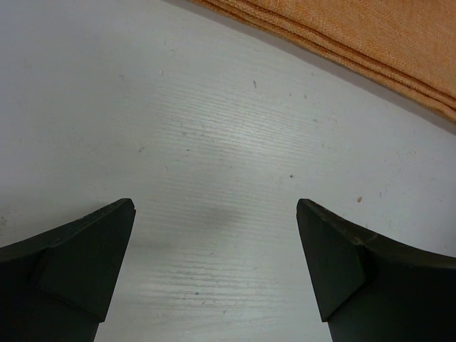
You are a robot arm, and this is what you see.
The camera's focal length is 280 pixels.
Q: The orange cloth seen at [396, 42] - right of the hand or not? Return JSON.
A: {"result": true}
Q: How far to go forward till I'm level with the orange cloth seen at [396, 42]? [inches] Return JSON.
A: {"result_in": 5.6}
